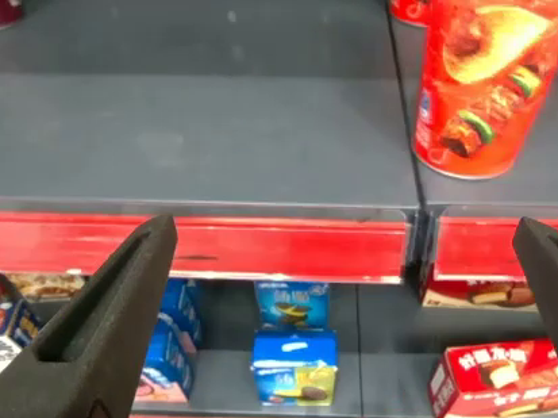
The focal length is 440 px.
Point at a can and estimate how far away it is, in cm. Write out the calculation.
Location: (497, 46)
Edge pixels: (422, 76), (546, 92)
Span in the image = √((546 - 422)² + (92 - 76)²) = 125 px
Real span ≈ 6.3 cm
Distance from the camera = focal length · real span / span in the image = 440 · 6.3 / 125 = 22.2 cm
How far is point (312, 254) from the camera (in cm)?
25.9
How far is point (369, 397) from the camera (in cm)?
56.0
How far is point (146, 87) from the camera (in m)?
0.329
